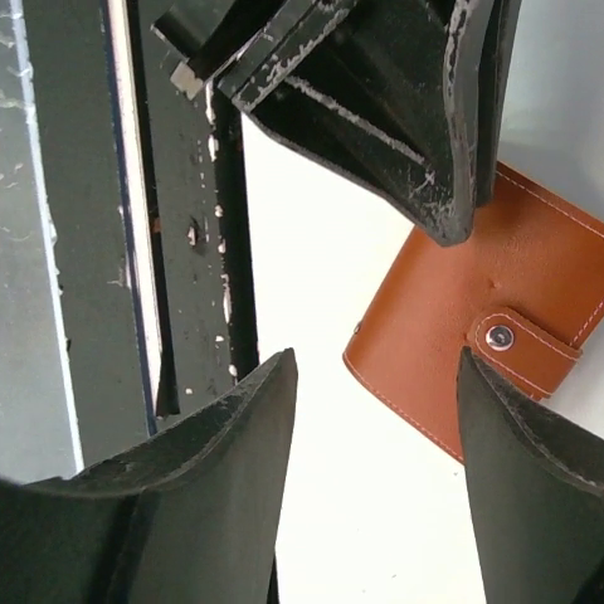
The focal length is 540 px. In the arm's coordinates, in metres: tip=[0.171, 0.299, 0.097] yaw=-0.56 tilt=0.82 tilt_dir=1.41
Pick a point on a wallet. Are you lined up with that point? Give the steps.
Wallet: at (507, 295)
Going straight down, the gripper lands at: (438, 323)
Gap right in the picture ≈ 0.025 m
Gap up in the picture ≈ 0.012 m
Picture right, in the arm's axes = (cos(yaw), sin(yaw)) = (cos(-0.56), sin(-0.56)) = (0.847, -0.531)
Picture up, in the arm's axes = (-sin(yaw), cos(yaw)) = (0.531, 0.847)
Move = gap right · picture right + gap up · picture up = 0.025 · (0.847, -0.531) + 0.012 · (0.531, 0.847) = (0.028, -0.003) m
Goal = tip + move = (0.171, 0.299) + (0.028, -0.003) = (0.199, 0.296) m
Length of the move = √(0.028² + (-0.003)²) = 0.028 m
Lined up (within 0.02 m)? 0.028 ≥ 0.02, so no
